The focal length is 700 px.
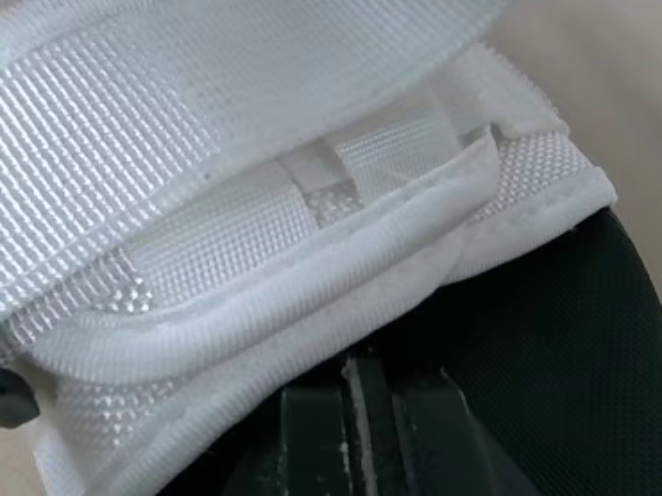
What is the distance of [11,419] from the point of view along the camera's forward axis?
0.252 ft

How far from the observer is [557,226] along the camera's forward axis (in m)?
0.110

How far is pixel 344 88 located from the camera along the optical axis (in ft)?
0.303

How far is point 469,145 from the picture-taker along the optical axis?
0.101 meters

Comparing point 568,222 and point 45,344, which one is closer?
point 45,344

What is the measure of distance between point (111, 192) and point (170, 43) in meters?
0.022

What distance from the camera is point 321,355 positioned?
84 mm

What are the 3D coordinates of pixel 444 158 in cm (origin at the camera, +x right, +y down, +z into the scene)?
(1.5, -1.2, 9.6)

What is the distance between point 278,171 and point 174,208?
15 millimetres

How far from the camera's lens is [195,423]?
0.255ft

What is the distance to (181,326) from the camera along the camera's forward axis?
0.077 metres

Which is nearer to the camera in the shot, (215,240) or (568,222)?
(215,240)

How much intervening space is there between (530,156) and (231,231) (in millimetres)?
55

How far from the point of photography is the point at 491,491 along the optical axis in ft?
0.206

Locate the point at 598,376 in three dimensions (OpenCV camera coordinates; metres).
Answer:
(0.040, 0.019, 0.105)

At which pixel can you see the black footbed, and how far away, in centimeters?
(560,407), 10.1 centimeters
